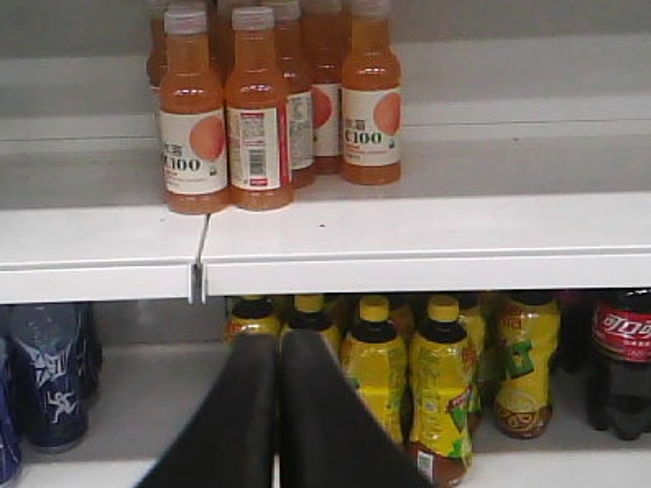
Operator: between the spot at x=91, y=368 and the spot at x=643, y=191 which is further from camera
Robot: The spot at x=91, y=368.
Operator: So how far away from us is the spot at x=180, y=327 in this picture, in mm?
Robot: 1137 mm.
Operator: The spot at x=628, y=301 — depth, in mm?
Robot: 898 mm.
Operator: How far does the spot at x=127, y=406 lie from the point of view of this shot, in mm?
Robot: 1018 mm.
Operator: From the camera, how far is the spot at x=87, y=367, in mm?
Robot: 988 mm.
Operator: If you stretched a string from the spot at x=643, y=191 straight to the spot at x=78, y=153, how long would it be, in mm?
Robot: 649 mm.
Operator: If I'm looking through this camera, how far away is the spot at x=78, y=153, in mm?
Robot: 994 mm.
